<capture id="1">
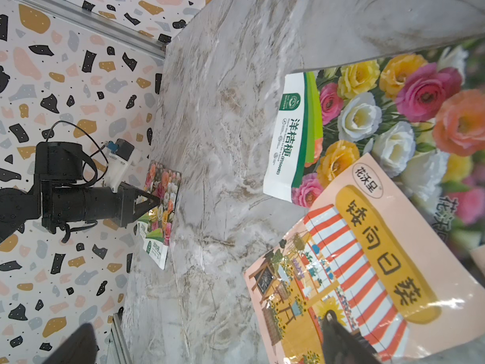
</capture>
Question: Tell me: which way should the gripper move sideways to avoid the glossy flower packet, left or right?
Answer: Left

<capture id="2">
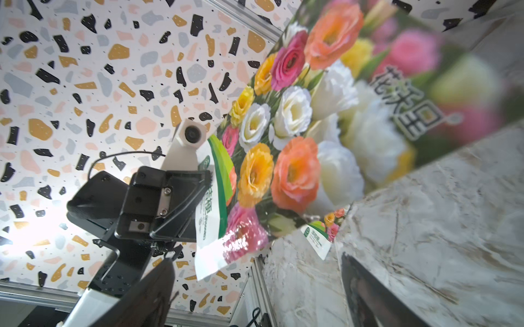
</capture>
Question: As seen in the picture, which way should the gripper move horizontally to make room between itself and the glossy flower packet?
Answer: Left

